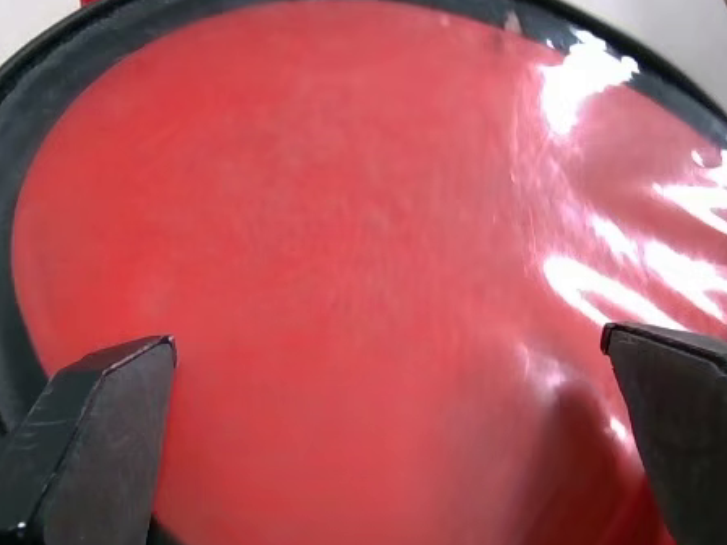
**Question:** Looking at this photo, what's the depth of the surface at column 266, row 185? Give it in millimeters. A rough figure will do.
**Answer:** 128 mm

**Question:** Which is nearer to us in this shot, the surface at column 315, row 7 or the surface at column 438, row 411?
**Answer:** The surface at column 438, row 411

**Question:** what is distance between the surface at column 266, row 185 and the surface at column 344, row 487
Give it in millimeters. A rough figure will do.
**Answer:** 60 mm

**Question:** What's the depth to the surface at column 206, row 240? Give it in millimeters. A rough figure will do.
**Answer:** 118 mm

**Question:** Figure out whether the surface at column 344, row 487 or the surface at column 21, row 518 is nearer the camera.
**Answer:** The surface at column 21, row 518

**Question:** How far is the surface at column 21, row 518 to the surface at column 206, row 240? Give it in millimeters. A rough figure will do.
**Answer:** 68 mm

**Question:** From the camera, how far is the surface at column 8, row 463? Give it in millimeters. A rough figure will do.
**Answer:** 62 mm

